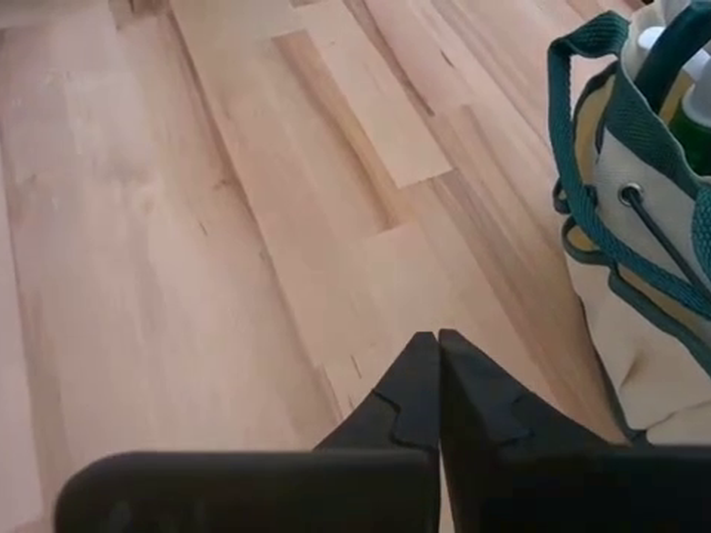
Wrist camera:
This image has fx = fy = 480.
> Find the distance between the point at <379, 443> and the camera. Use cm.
Close to 5.9 cm.
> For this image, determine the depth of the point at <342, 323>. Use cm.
About 27.3 cm from the camera.
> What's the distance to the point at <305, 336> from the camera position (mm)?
270 mm from the camera.
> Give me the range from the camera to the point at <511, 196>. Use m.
Depth: 0.313 m.
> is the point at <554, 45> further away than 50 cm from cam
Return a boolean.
False
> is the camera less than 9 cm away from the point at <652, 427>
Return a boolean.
False
